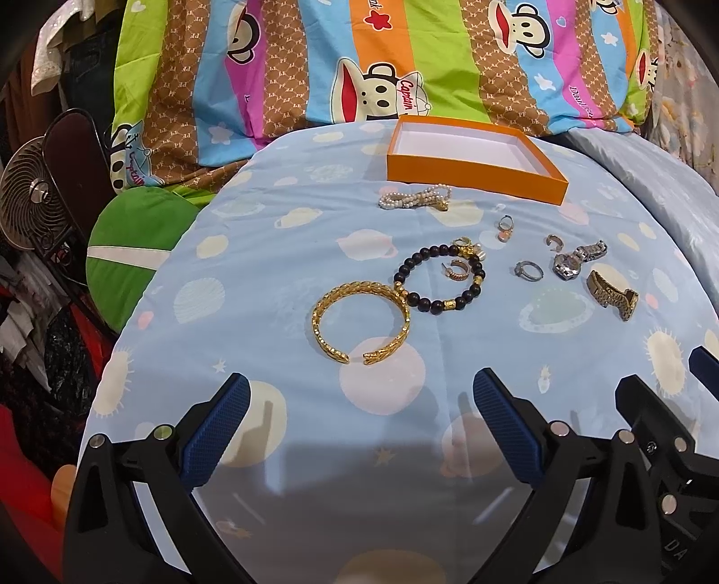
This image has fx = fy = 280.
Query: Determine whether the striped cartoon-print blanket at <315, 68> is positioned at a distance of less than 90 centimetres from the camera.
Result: yes
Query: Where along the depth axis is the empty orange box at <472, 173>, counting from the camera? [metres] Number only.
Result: 0.25
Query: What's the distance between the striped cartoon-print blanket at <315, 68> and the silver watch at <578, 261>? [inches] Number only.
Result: 24
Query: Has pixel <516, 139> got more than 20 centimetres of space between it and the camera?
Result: yes
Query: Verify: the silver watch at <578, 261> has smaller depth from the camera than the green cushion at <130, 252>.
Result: yes
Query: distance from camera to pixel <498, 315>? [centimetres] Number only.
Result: 16
